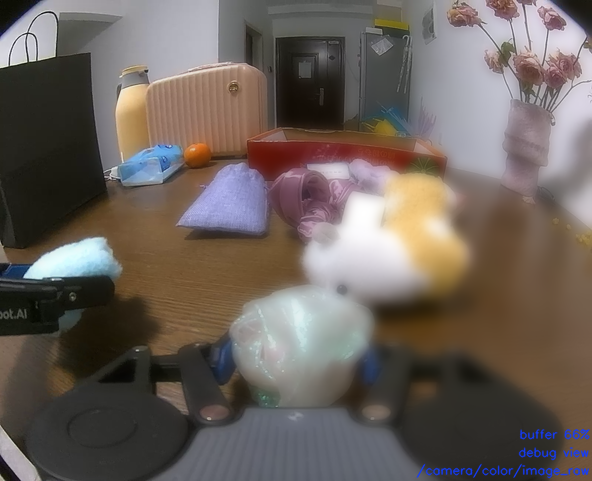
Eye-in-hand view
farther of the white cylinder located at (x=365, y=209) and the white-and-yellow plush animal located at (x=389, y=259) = white cylinder
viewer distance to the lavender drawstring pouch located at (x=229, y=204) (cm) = 29.0
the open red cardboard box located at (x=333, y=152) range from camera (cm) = 40.1
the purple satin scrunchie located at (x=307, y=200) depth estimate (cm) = 23.9
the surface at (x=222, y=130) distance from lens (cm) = 57.7
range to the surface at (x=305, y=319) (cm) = 10.4
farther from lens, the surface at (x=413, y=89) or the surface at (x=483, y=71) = surface at (x=413, y=89)
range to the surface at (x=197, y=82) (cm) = 51.0
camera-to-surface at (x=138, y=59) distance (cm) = 209.3
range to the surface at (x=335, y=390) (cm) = 9.8
